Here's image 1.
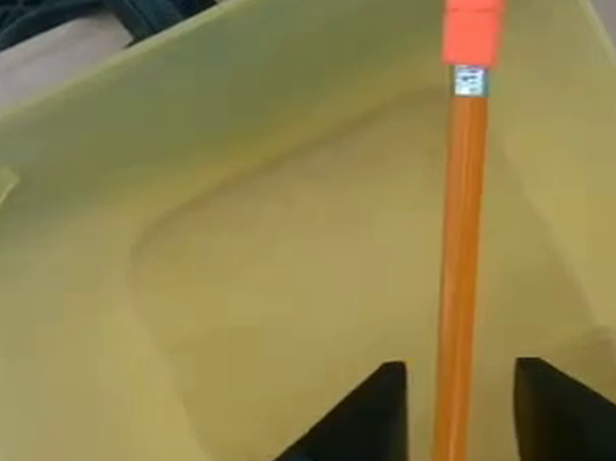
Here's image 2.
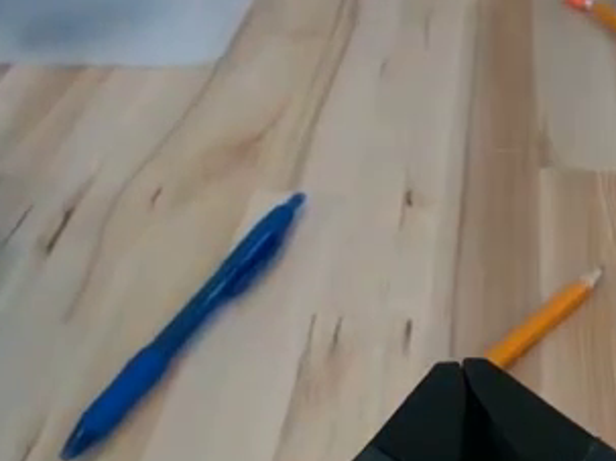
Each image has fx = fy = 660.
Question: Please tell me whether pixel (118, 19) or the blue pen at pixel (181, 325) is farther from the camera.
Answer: Pixel (118, 19)

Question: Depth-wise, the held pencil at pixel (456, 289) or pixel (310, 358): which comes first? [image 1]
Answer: The held pencil at pixel (456, 289)

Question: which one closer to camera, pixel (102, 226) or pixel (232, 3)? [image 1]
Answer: Pixel (232, 3)

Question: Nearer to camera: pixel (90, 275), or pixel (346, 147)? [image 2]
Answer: Pixel (90, 275)

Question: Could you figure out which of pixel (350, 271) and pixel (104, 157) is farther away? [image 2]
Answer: Pixel (104, 157)

